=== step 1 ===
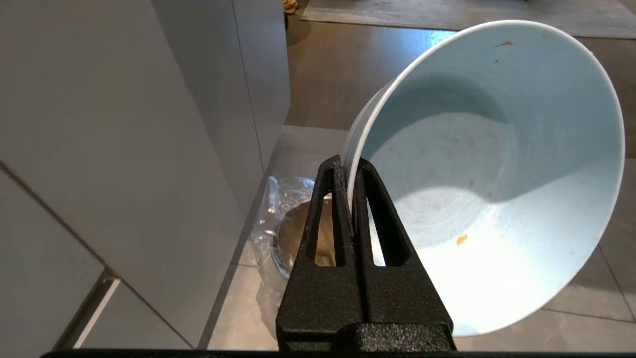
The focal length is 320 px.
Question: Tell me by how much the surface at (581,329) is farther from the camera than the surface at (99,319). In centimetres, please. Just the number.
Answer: 37.6

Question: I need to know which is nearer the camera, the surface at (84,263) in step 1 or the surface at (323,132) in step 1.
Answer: surface at (84,263) in step 1

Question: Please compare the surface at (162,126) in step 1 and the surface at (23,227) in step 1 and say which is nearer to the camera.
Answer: surface at (23,227) in step 1

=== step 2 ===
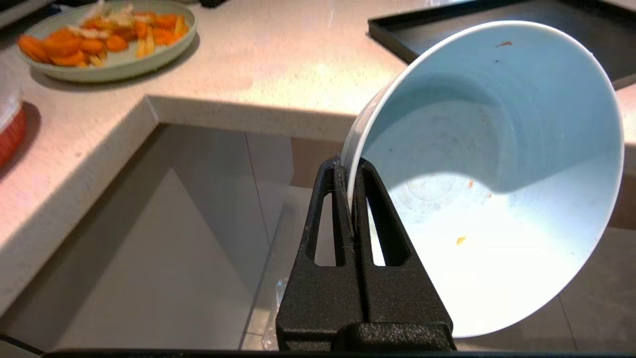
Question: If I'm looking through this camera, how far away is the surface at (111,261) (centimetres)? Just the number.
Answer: 34.4

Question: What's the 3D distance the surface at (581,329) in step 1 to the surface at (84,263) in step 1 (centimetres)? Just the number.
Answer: 96.6

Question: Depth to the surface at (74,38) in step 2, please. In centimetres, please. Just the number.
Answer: 36.2

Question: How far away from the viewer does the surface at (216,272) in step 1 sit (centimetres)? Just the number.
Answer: 67.6

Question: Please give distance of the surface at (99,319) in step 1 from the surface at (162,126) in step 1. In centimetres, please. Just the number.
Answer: 24.0

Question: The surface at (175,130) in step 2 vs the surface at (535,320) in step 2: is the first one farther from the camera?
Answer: no

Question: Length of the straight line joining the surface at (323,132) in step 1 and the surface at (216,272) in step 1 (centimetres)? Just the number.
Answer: 66.9

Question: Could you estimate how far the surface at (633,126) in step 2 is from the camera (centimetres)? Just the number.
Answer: 30.9

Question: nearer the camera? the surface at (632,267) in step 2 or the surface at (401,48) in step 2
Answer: surface at (401,48) in step 2

